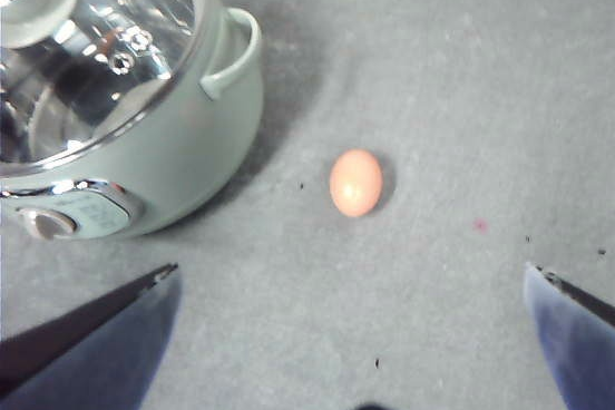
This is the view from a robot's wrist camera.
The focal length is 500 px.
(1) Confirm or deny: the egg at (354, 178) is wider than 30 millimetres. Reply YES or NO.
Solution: YES
